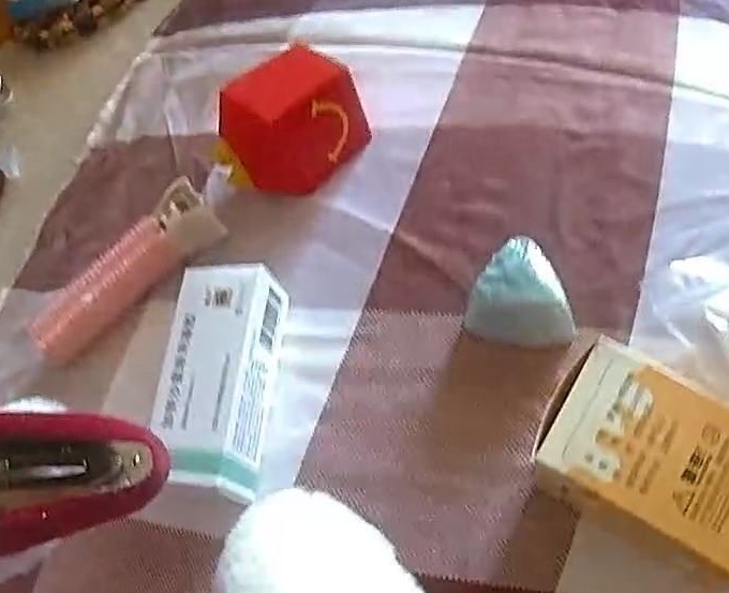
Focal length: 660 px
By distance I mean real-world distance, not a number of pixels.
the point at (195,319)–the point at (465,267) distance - 4.3 in
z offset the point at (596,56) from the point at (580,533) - 4.0 in
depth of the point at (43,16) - 18.1 in
